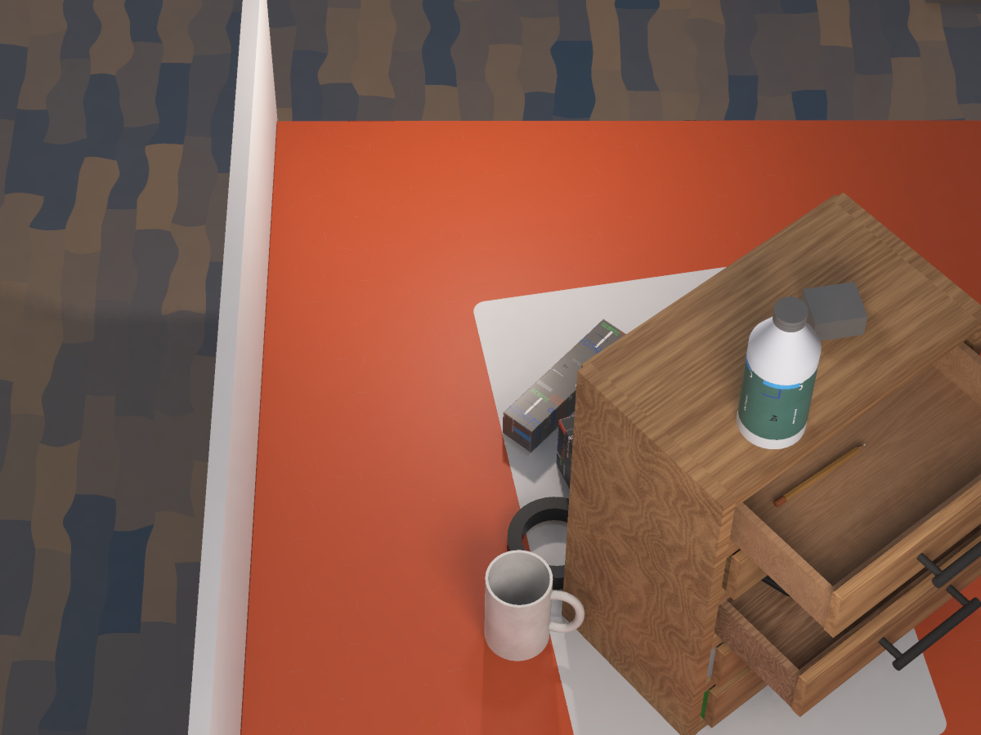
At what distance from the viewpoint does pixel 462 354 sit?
2808 millimetres

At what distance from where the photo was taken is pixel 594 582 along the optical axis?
2.471m

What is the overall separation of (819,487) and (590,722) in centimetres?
41.8

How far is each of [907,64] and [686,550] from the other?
6.218ft

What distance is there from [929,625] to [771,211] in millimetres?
612

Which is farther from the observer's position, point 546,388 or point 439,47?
point 439,47

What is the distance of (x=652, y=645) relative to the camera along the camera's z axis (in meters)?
2.436

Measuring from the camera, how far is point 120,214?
373.0 cm

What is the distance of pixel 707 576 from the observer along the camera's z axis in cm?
224.6

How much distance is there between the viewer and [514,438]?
2726mm

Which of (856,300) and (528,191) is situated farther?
(528,191)

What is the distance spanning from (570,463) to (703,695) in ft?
1.119

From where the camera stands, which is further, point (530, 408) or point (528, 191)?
point (528, 191)

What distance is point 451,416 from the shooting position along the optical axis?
2.752 metres

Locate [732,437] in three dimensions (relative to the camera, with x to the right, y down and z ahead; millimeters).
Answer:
(225, 65, 2192)

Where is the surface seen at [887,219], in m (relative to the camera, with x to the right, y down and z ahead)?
(0.494, -0.185, 2.942)

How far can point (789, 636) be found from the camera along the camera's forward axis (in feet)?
7.732
